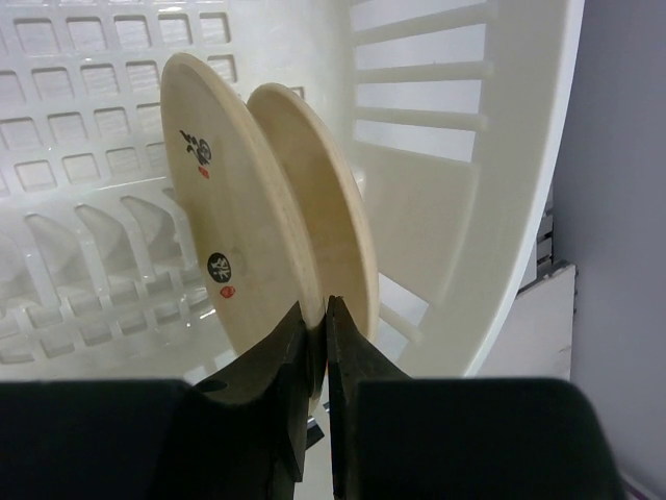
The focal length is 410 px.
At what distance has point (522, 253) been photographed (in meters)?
0.187

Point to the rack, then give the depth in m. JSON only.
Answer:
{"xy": [500, 156], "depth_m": 0.192}

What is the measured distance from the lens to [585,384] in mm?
540

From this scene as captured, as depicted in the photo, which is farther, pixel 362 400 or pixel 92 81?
pixel 92 81

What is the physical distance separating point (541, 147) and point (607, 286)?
0.358 meters

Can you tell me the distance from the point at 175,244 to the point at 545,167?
213 mm

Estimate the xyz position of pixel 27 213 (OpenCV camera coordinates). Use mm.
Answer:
(-167, -22, 221)

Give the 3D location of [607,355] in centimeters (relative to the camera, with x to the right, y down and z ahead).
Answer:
(32.8, 12.4, 49.1)

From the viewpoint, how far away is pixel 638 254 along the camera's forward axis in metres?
0.405

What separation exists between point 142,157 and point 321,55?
12.8cm

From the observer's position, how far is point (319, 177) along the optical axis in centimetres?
15.3

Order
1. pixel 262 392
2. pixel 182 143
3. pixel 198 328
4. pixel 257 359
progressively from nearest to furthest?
pixel 262 392 < pixel 257 359 < pixel 182 143 < pixel 198 328

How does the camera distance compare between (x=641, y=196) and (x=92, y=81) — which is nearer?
(x=92, y=81)

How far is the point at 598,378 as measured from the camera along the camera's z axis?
51.6cm

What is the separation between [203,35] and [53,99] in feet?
0.283

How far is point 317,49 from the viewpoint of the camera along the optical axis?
0.853 ft

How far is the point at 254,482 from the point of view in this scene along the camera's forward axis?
0.055 meters

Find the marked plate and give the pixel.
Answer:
(224, 208)

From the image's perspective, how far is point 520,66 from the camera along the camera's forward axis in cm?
17.7
